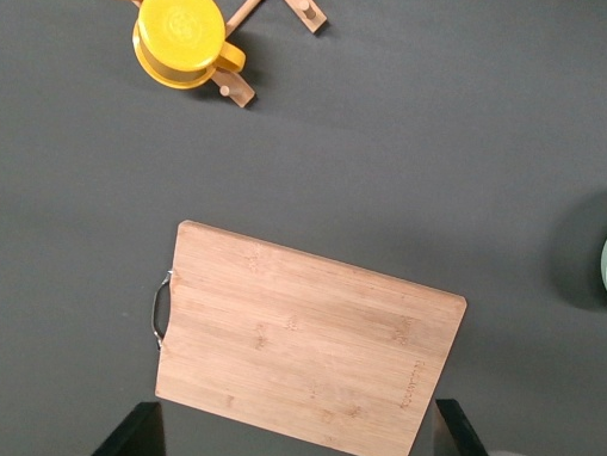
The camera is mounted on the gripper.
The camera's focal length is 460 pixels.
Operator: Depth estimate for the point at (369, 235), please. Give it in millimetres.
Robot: 503
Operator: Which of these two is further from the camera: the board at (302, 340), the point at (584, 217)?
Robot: board at (302, 340)
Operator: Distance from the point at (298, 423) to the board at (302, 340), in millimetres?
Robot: 116
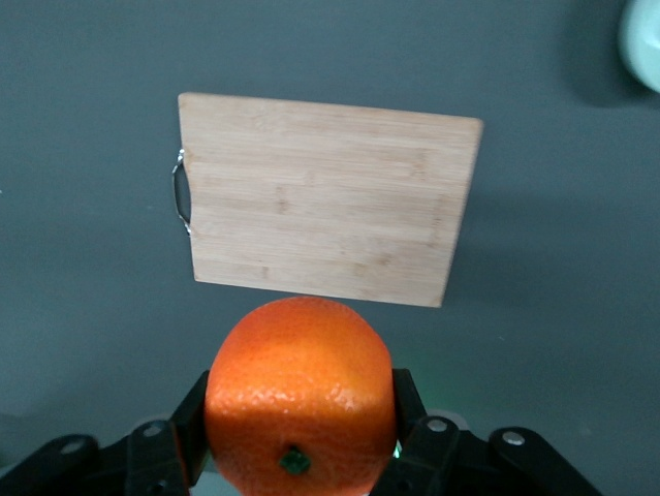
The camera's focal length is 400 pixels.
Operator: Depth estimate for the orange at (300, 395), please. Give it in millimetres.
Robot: 117
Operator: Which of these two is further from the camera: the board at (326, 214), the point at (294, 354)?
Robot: board at (326, 214)
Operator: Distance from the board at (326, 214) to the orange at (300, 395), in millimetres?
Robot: 374
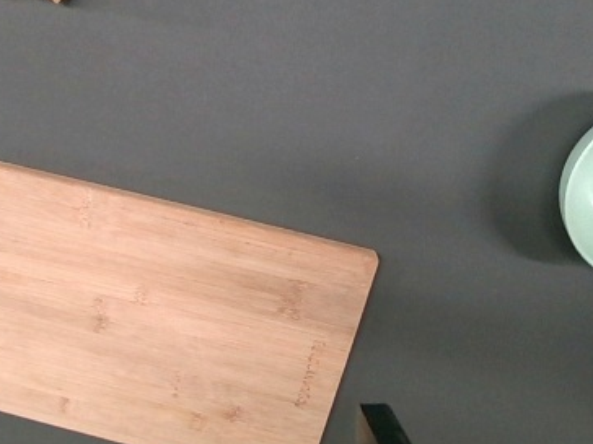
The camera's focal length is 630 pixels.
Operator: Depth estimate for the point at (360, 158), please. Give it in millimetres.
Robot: 499
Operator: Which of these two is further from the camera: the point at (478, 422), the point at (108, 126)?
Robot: point at (478, 422)
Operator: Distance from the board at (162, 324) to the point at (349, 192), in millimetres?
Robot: 192
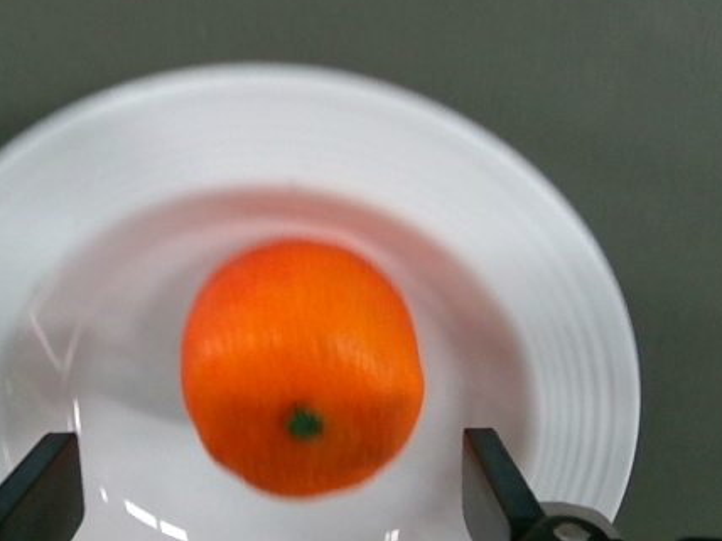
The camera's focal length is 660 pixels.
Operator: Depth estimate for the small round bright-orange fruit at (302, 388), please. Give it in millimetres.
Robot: 159
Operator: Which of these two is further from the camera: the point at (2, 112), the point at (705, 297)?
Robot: point at (705, 297)
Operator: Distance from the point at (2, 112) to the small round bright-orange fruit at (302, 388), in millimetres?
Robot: 123
